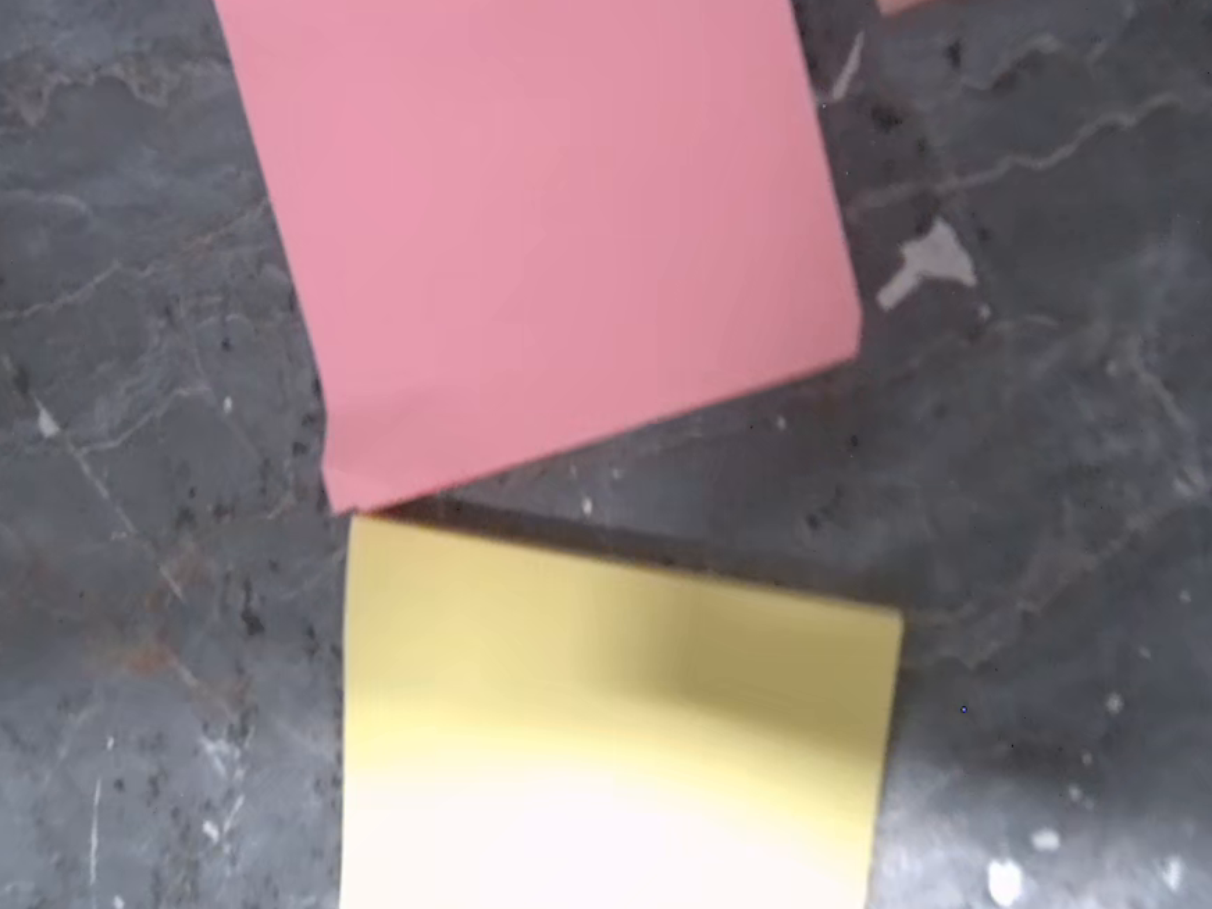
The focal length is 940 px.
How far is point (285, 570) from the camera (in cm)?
14.4
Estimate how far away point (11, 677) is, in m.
0.165
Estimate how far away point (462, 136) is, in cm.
12.2
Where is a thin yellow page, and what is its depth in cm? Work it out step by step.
Location: (613, 733)
Edge pixels: (344, 829), (861, 903)
Apparent size = sqrt((861 - 344)^2 + (903 - 829)^2) = 522 px
True size: about 7.9 cm
Distance = focal length * true size / apparent size = 940 * 7.9 / 522 = 14.2 cm
